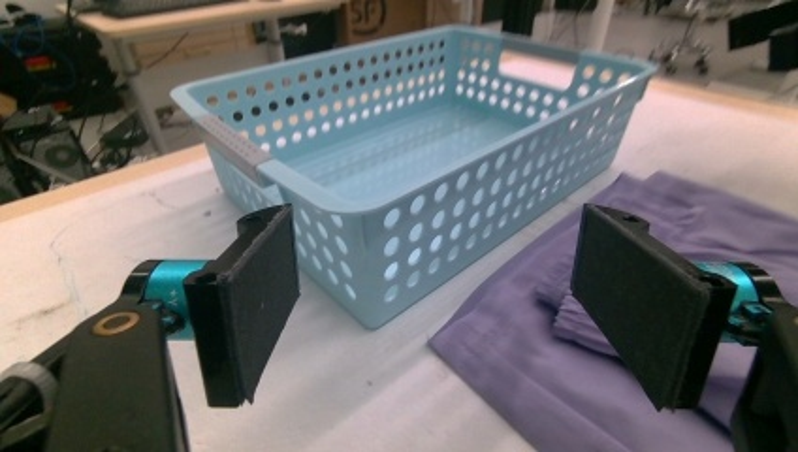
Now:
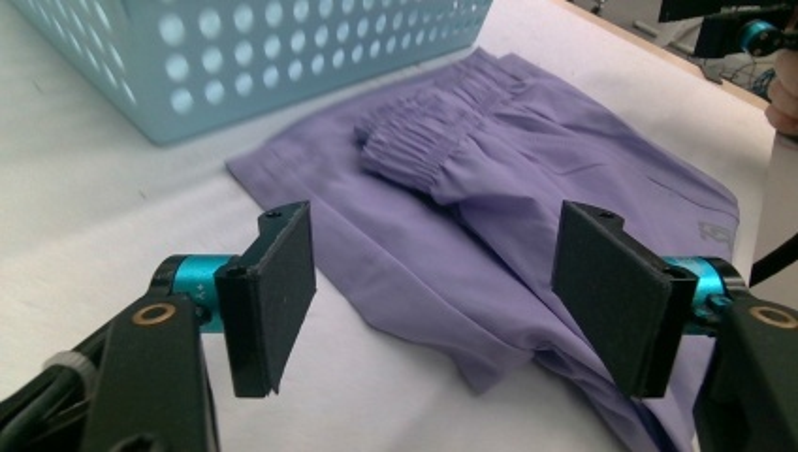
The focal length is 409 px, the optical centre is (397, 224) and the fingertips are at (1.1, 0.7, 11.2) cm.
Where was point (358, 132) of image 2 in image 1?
[541, 296]
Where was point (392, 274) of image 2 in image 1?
out of view
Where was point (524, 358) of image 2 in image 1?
out of view
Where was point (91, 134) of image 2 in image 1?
[319, 328]
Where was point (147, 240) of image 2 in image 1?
[384, 432]
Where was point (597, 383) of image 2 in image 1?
out of view
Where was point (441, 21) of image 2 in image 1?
[583, 160]
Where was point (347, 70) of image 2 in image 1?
[509, 226]
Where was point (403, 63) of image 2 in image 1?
[553, 203]
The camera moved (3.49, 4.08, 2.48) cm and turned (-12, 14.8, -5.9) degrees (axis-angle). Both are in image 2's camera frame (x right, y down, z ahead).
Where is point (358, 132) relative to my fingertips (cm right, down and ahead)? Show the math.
In image 1: (541, 296)
Lens distortion: small
With the camera's turn undone = (541, 296) rotated by (12, -14.8, 5.9) degrees = (425, 216)
Shift in y = 216 - 132 = 84 px
Pixels from centre = 216 - 224 = -8 px
Depth = (focal length × move down - pixels from centre × move ahead) / shift = (409 × 4.08 - (-8) × 2.48) / 84 = (1668.72 - (-19.84)) / 84 = 1688.56 / 84 = 20.1 cm
Right of the camera = (x - centre x) × depth / focal length = (358 - 397) × 20.1 / 409 = -1.9 cm
Down from the camera = (y - centre y) × depth / focal length = (132 - 224) × 20.1 / 409 = -4.5 cm
Offset = (right, down, depth) - fingertips = (-1.9, -4.5, 20.1) - (1.1, 0.7, 11.2) = (-3.0, -5.2, 8.9) cm
Would closing now pinch that exact spot? no
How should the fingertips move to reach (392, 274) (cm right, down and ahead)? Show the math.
In image 1: out of view, so can't triangulate
Estimated depth ≈ 15.2 cm
Right of the camera = (x - centre x) × depth / focal length = (392 - 397) × 15.2 / 409 = -0.2 cm
Down from the camera = (y - centre y) × depth / focal length = (274 - 224) × 15.2 / 409 = 1.9 cm
Offset = (right, down, depth) - fingertips = (-0.2, 1.9, 15.2) - (1.1, 0.7, 11.2) = (-1.3, 1.2, 4.0) cm
Would closing now pinch that exact spot? no
